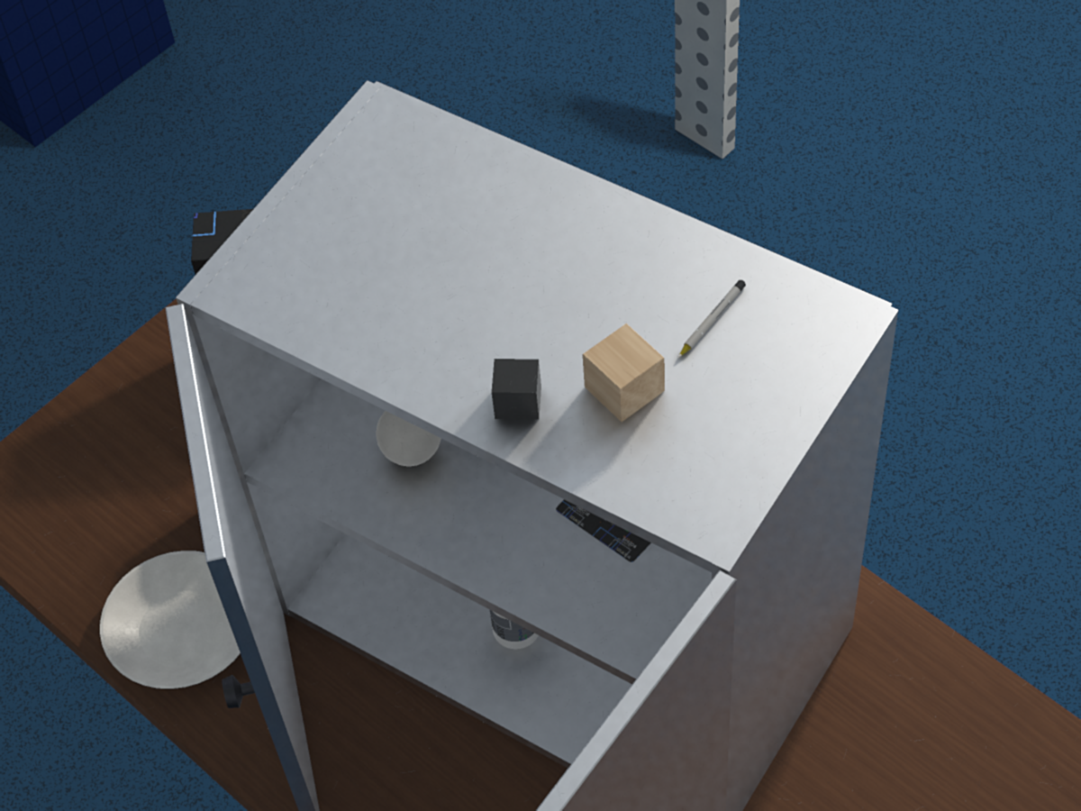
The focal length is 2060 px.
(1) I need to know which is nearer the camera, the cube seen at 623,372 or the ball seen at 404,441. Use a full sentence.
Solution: Comparing how far the cube seen at 623,372 and the ball seen at 404,441 are from the camera, the nearer is the cube.
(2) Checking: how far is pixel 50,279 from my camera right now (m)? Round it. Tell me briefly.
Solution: From the lens, pixel 50,279 is about 3.5 meters away.
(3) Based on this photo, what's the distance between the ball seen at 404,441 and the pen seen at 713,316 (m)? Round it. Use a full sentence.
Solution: Between the ball seen at 404,441 and the pen seen at 713,316, the distance is 0.3 meters.
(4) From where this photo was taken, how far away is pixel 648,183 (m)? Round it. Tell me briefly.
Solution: The scene depth at pixel 648,183 is 3.5 meters.
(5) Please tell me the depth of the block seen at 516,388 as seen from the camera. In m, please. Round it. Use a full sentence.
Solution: The distance between the lens and the block seen at 516,388 is 1.5 meters.
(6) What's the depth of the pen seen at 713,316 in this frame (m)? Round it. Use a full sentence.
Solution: In this image, the depth of the pen seen at 713,316 is roughly 1.6 meters.
